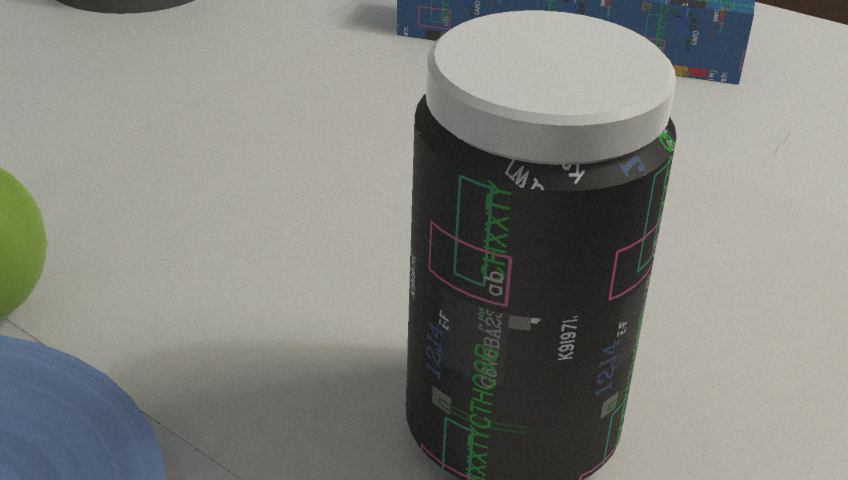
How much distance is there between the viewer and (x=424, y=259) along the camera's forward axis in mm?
331

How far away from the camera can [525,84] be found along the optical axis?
0.977ft

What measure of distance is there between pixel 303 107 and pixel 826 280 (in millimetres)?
272

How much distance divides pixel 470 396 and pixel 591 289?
5.5 cm

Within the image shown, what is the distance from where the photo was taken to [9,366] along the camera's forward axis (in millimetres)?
384

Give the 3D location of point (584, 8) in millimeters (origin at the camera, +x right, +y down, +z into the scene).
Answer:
(89, -129, 615)

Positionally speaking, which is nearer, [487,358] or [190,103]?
[487,358]

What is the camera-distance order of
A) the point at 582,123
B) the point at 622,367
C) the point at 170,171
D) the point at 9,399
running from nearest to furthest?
1. the point at 582,123
2. the point at 622,367
3. the point at 9,399
4. the point at 170,171

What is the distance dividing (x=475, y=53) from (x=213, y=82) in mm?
316

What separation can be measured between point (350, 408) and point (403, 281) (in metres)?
0.078

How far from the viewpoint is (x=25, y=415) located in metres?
0.374

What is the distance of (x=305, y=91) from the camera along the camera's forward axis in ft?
1.946

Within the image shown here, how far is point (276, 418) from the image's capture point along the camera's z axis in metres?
0.391

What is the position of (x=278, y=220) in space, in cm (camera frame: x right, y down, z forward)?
(-6.5, -0.9, 49.2)

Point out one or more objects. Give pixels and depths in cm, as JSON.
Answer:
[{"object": "jar", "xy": [533, 240], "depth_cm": 30.2}]

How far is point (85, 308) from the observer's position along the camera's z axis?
0.438 metres

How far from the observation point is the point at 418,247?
1.094 feet
